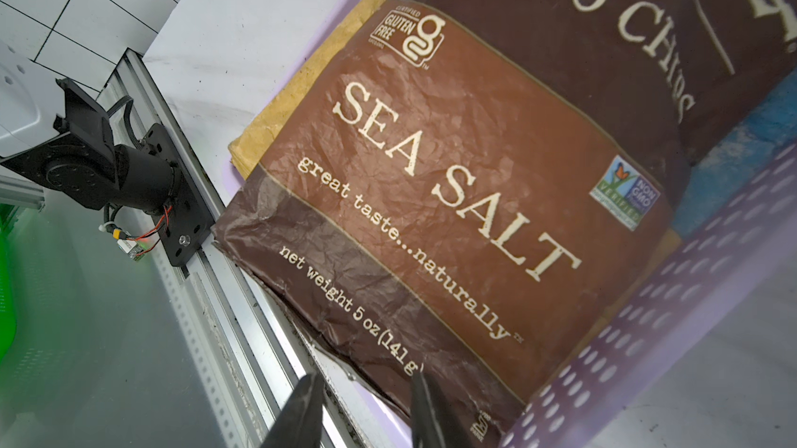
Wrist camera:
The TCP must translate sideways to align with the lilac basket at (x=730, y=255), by 14.0 cm to the right.
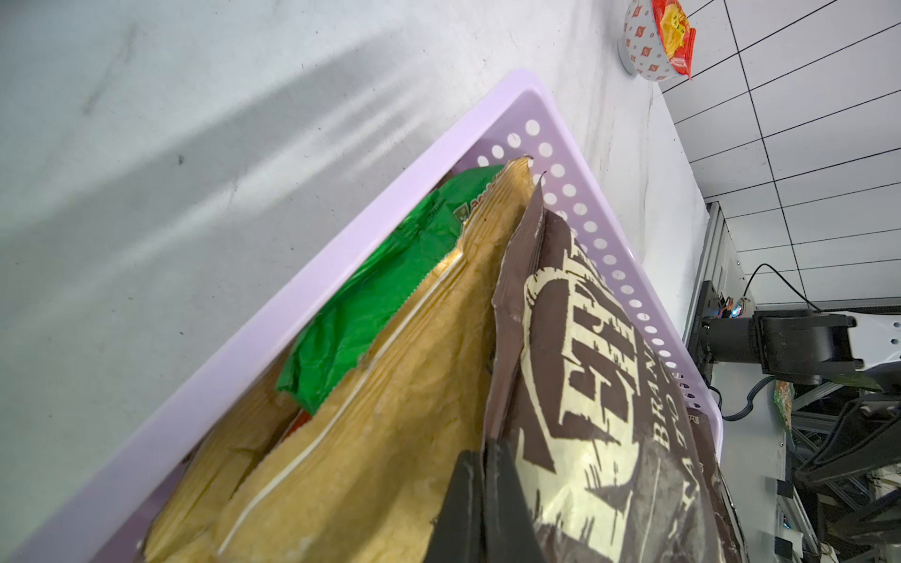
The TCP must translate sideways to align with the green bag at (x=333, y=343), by 4.7 cm to the left.
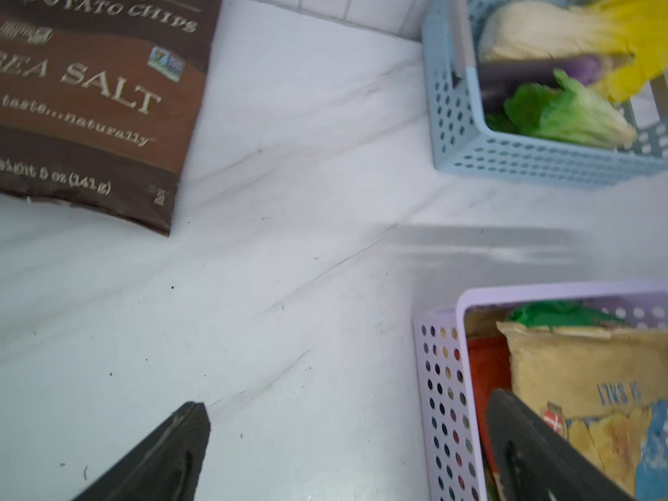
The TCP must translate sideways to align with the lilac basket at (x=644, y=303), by 31.8 cm to the right.
